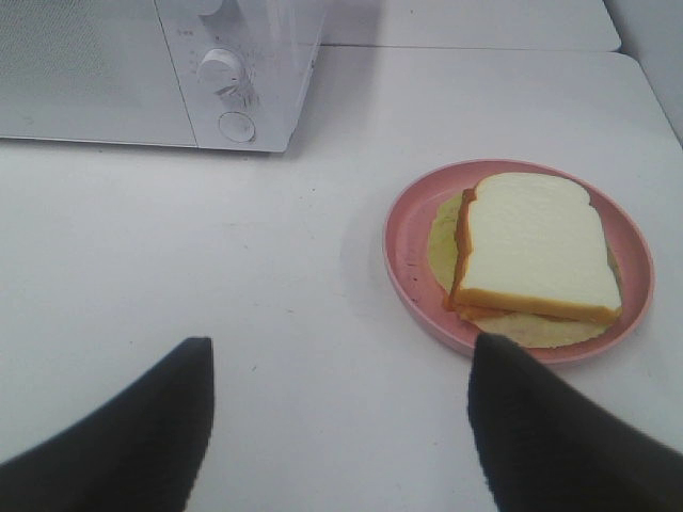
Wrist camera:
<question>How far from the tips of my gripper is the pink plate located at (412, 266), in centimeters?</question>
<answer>roughly 33.5 cm</answer>
